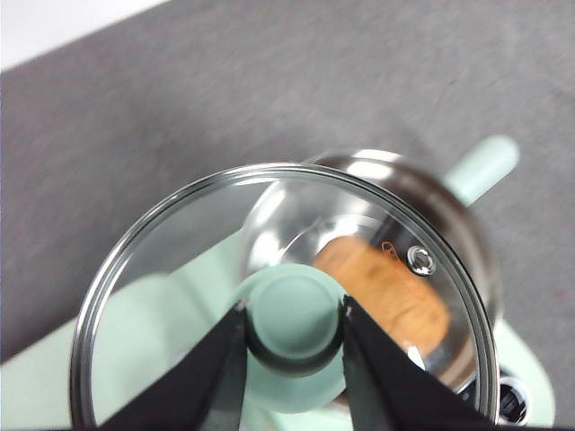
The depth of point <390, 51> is 49.5 cm.
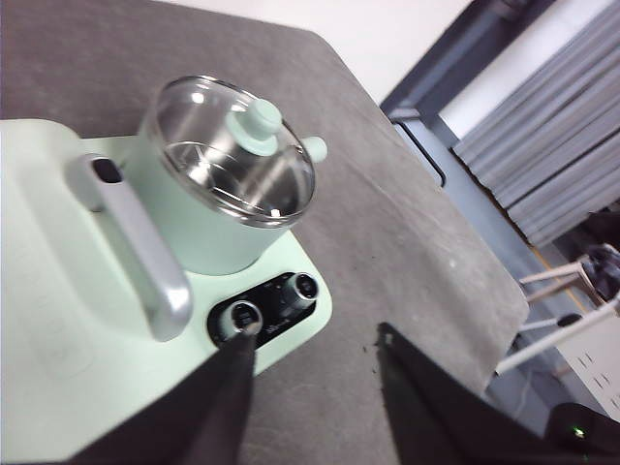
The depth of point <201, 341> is 34.9 cm.
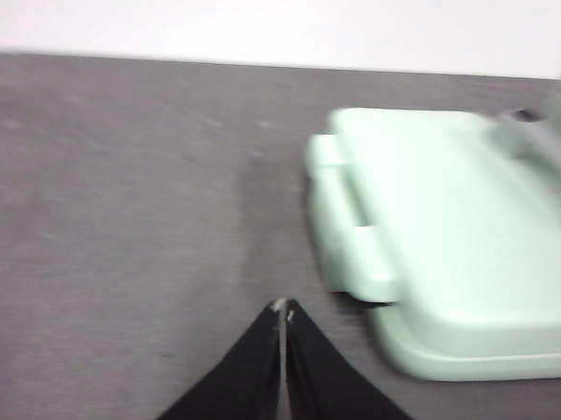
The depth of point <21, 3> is 61.1 cm.
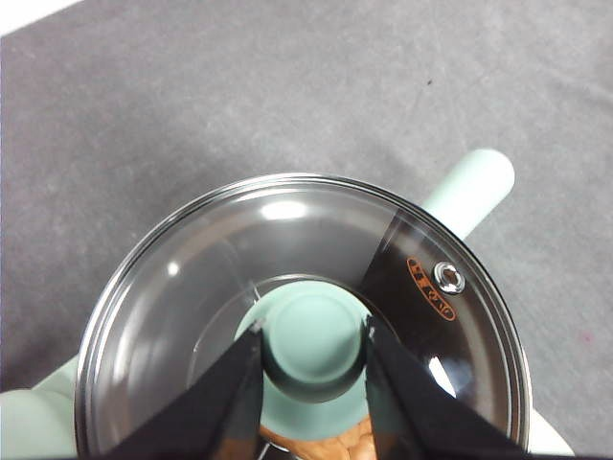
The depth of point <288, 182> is 18.5 cm.
